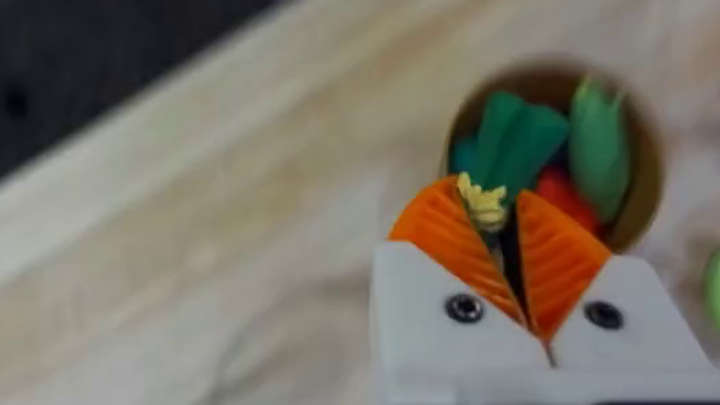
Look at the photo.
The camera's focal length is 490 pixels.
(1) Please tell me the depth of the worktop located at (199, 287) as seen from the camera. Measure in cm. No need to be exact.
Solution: 45 cm
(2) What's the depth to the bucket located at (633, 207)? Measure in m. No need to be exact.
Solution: 0.34 m
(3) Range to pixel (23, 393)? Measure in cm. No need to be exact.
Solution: 43 cm
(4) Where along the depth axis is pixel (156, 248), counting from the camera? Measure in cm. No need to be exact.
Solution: 47 cm
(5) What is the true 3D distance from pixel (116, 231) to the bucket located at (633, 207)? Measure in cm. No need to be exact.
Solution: 45 cm
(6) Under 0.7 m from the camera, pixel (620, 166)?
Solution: yep
